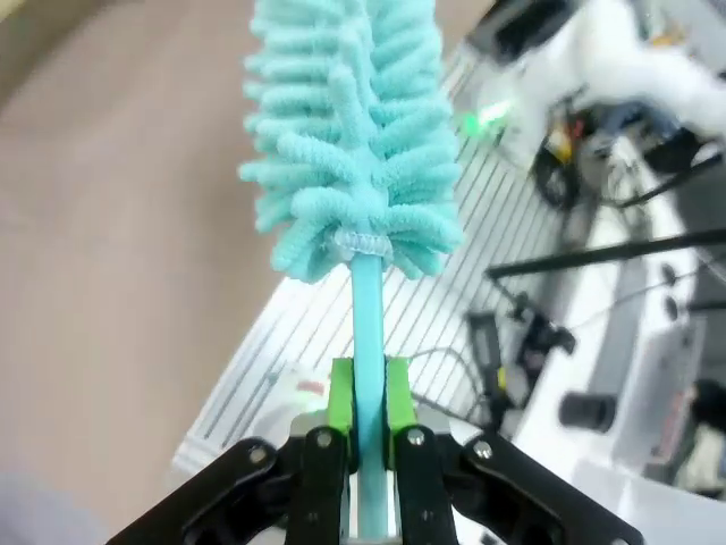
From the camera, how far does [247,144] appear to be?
0.493m

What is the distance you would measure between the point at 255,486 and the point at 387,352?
0.609 meters

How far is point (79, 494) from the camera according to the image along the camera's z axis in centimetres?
36.0

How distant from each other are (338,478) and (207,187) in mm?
443

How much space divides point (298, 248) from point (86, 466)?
44.8cm

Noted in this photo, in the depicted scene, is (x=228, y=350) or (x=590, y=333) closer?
(x=228, y=350)

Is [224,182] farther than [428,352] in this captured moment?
No

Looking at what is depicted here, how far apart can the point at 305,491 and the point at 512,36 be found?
222.3 cm

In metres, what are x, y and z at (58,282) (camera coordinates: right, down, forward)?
(-0.346, 0.003, 0.379)

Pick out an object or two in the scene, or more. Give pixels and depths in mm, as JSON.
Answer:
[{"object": "fluffy teal duster", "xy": [351, 136], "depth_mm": 128}]

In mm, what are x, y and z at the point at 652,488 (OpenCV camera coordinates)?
(447, 323, 462)

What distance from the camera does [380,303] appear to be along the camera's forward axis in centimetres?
13.9

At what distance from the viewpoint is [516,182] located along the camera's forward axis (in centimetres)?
87.7

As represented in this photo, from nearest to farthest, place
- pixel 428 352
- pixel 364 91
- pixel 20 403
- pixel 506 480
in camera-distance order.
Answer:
pixel 506 480, pixel 364 91, pixel 20 403, pixel 428 352

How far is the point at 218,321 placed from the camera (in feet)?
1.499

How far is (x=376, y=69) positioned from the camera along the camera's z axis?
0.445 feet

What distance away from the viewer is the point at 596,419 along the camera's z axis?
2.185ft

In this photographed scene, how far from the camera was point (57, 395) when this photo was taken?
36.5 cm
